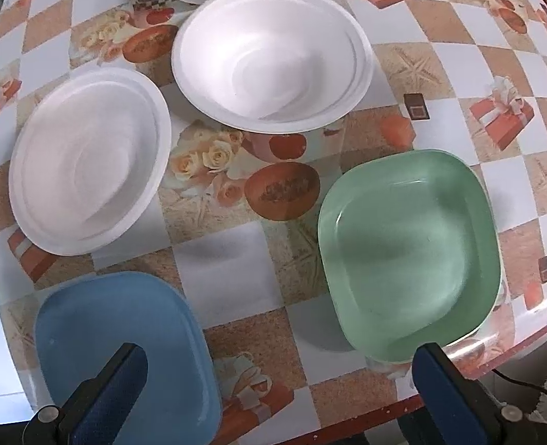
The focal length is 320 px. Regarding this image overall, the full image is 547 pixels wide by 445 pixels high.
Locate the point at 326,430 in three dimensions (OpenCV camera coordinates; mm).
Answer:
(42, 166, 214)

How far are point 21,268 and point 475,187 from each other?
1.270 feet

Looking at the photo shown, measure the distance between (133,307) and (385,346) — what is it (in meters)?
0.19

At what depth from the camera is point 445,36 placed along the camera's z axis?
0.25 m

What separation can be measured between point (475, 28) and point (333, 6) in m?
0.20

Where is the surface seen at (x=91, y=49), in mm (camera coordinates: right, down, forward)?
(-173, -171, 235)

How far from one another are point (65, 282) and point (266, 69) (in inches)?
9.28

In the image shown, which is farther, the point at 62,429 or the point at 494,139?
the point at 494,139

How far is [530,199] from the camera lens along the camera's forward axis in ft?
0.79

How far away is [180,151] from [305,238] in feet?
0.38

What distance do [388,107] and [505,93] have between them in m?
0.15

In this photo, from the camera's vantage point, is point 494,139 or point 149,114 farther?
point 494,139

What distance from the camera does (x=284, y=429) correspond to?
0.698 feet

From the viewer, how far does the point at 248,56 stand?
0.784ft

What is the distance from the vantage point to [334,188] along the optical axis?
0.682ft

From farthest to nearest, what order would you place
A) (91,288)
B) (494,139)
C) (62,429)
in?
(494,139) → (91,288) → (62,429)

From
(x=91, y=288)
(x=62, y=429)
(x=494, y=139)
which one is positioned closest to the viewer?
(x=62, y=429)

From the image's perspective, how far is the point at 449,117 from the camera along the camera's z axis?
242 mm

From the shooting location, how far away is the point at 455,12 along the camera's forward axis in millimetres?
257

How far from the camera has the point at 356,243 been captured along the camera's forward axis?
0.23 m

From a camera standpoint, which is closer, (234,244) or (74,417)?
(74,417)

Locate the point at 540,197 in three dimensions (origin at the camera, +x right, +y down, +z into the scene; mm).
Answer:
(272, -35, 241)

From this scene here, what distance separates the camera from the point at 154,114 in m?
0.19
